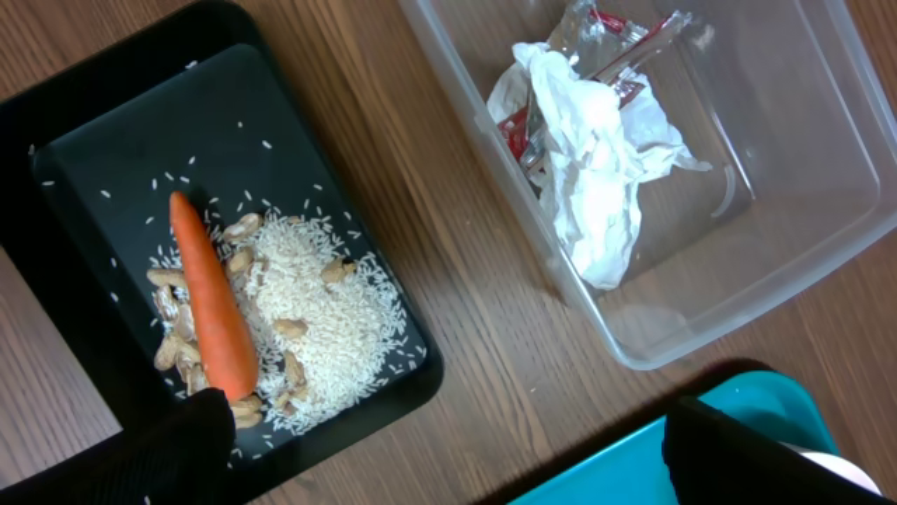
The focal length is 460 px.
### Compute the real length of the carrot.
a. 13.6 cm b. 20.8 cm
a. 13.6 cm

### Which one is more distant from the lens: the black tray or the napkins?
a. the napkins b. the black tray
b. the black tray

